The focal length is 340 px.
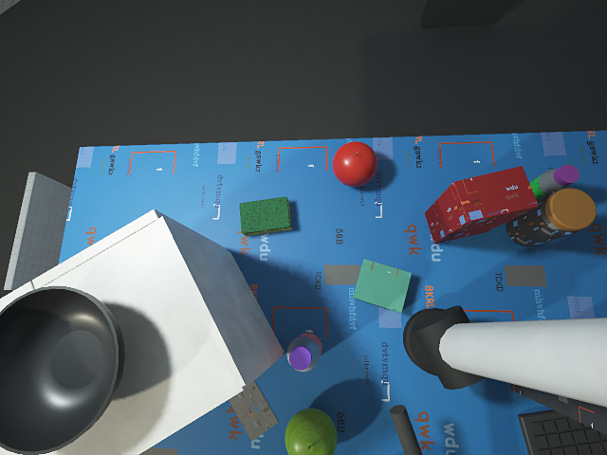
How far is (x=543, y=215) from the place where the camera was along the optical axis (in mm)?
497

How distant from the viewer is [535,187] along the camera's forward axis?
57.2 centimetres

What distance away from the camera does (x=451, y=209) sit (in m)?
0.499

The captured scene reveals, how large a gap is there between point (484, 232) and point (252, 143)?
0.473 m

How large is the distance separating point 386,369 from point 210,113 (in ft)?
5.314

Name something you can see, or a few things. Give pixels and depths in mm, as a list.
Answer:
- card [253,411]: 576 mm
- bowl [56,368]: 358 mm
- box [480,204]: 460 mm
- sponge [265,216]: 627 mm

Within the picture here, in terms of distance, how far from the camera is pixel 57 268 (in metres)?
0.389

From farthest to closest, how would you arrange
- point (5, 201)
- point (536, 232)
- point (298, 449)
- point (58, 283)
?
point (5, 201), point (536, 232), point (298, 449), point (58, 283)

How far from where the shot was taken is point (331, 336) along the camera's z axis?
593mm

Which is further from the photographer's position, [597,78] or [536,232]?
[597,78]

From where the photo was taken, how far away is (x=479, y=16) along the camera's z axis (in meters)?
1.712

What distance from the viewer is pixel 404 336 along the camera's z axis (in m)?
0.566

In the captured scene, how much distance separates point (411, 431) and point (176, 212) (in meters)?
0.545

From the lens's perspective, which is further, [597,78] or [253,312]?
[597,78]

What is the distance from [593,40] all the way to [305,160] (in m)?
1.935

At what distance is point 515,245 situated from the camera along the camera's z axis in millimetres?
600

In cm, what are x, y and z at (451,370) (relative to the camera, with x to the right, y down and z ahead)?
(19.7, 19.0, 45.0)

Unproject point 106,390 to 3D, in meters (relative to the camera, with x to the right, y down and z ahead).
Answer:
(-0.198, 0.164, 0.341)
